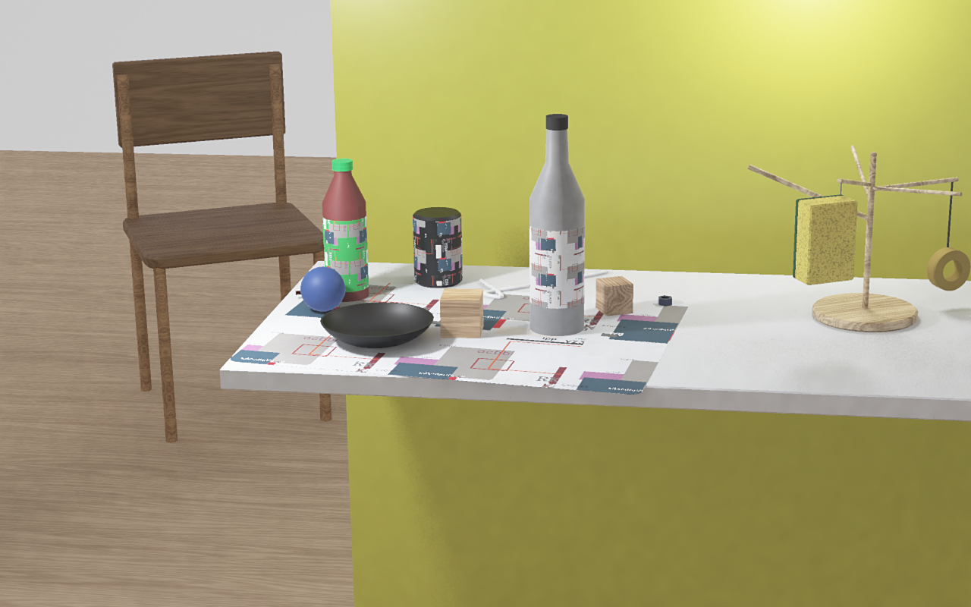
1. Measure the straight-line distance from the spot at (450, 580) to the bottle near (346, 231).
87 cm
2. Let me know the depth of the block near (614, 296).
245 cm
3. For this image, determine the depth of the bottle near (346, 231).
250 cm
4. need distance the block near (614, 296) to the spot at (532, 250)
16 cm
